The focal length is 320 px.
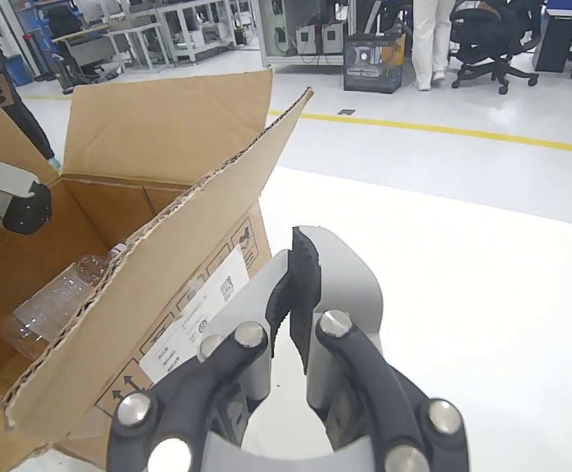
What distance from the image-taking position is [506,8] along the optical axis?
2054 millimetres

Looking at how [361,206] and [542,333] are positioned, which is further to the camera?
[361,206]

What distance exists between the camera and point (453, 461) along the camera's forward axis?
58mm

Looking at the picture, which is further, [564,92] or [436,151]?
[564,92]

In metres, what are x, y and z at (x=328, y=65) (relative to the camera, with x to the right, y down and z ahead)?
(0.405, -1.719, 3.260)

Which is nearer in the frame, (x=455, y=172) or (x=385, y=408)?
(x=385, y=408)

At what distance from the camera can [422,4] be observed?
6.978 feet

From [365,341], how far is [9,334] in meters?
0.459

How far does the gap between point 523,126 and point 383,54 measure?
1104 mm

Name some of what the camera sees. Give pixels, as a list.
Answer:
- white printed label (215, 290)

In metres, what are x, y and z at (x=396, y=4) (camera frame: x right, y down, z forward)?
(0.831, -1.778, 2.420)

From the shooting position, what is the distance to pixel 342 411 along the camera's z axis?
0.080 meters

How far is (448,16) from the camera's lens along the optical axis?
217.3 cm

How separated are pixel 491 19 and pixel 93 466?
2958 mm

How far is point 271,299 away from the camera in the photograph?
0.102 m

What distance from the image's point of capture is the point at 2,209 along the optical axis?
0.318 meters

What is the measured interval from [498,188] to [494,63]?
1.428m

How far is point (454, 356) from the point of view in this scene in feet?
1.021
